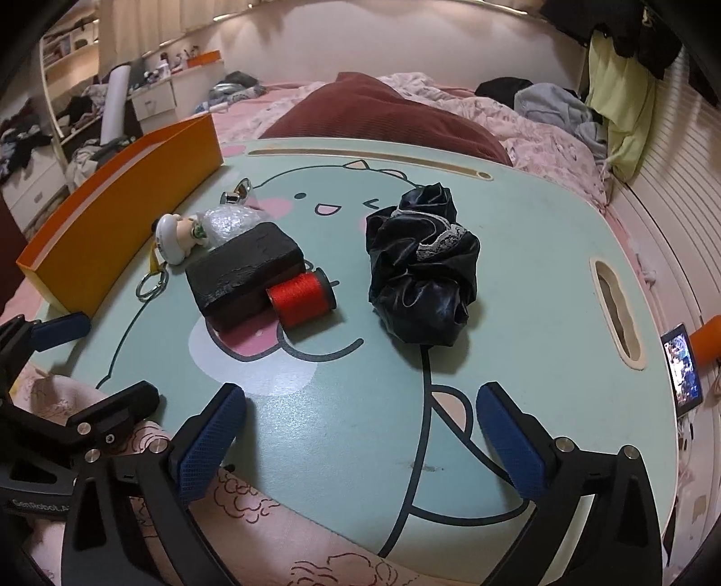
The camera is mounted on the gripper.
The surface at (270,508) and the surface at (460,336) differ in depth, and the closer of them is the surface at (270,508).
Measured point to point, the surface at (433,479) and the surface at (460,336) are 7.0 cm apart.
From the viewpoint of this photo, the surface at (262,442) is 10.0 cm away.
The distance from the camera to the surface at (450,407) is 10.9 cm.
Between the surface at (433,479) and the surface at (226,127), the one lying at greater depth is the surface at (226,127).
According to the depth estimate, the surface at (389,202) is 20.2 cm from the camera.
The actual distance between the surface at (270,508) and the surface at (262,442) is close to 3.0 cm.
